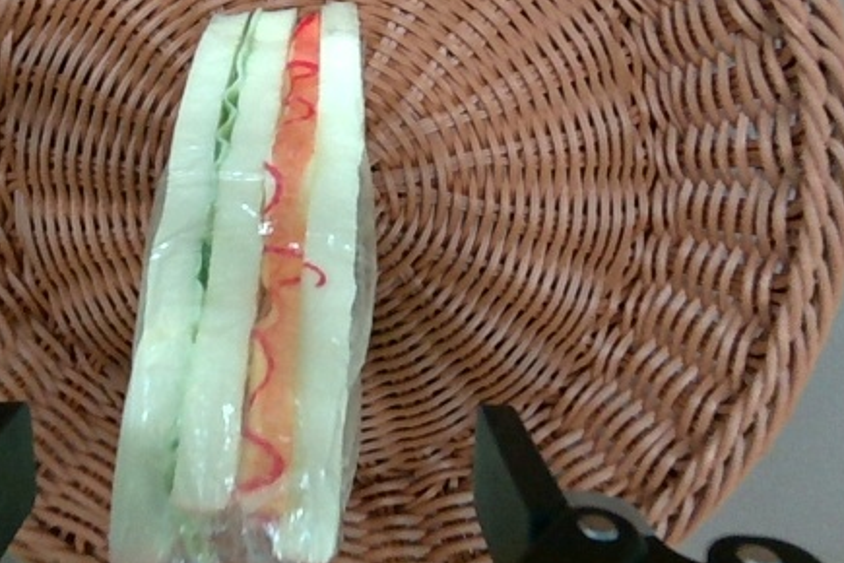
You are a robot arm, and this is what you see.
Ignoring left-right and up-down, how far ahead of the fingers along the tool axis is the sandwich at <253, 321>? (in centimeters) Leave out the unit.
Answer: 0.6
how far is the sandwich at <253, 321> off the gripper line vertically in the hand cam
(in centimeters) Leave out the unit. Use signs: + is down.
Answer: -1.9
